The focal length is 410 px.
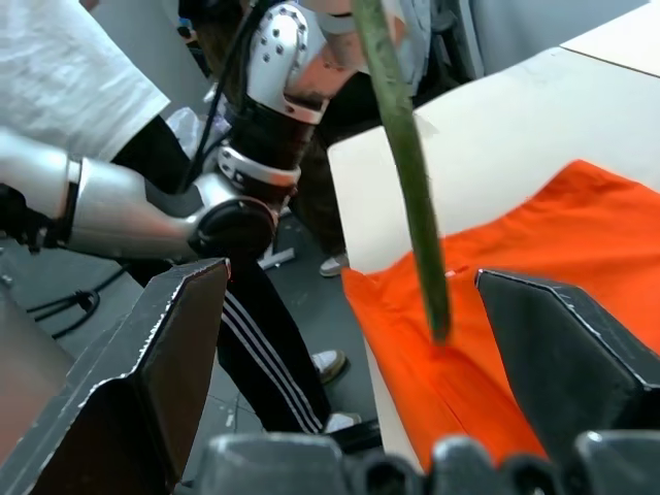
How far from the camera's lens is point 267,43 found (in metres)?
0.277

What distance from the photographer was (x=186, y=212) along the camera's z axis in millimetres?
315

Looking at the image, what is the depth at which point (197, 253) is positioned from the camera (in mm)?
321

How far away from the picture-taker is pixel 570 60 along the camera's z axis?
1.855 ft

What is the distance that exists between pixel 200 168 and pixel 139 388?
32.3 centimetres

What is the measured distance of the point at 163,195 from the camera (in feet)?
1.051

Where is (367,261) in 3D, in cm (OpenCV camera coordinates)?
(4.3, 1.7, 41.5)

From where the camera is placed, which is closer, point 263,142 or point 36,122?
point 263,142

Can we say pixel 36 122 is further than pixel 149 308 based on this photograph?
Yes

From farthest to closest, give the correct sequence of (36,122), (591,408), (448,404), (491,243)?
(36,122) → (491,243) → (448,404) → (591,408)

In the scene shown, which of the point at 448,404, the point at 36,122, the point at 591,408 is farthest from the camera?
the point at 36,122

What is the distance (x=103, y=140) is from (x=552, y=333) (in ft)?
1.961

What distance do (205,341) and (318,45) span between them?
0.763ft

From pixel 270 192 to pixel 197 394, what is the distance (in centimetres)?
25.8

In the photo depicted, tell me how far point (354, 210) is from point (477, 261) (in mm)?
205

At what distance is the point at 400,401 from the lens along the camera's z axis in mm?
264

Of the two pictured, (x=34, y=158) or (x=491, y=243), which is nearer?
(x=34, y=158)

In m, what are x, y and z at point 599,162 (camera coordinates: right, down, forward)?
(0.258, -0.077, 0.378)

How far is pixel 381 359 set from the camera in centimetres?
29.0

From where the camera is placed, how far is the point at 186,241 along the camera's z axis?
314 millimetres

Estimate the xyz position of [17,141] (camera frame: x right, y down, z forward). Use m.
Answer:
(-0.202, -0.067, 0.263)

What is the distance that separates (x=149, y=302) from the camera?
0.230ft

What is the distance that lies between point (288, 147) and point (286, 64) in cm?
6.0
